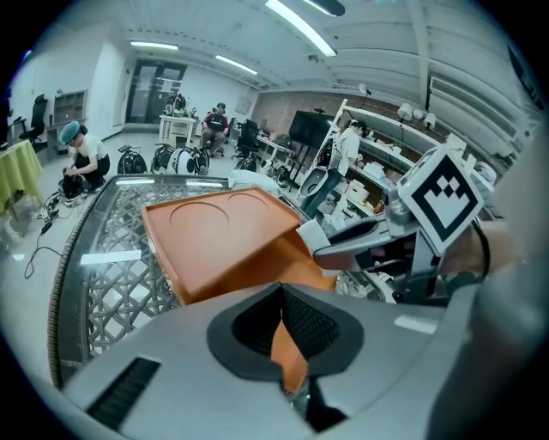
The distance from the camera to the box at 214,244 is 14.5 cm.
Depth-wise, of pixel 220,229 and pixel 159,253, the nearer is pixel 159,253.
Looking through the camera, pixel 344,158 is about 137.6 cm away.
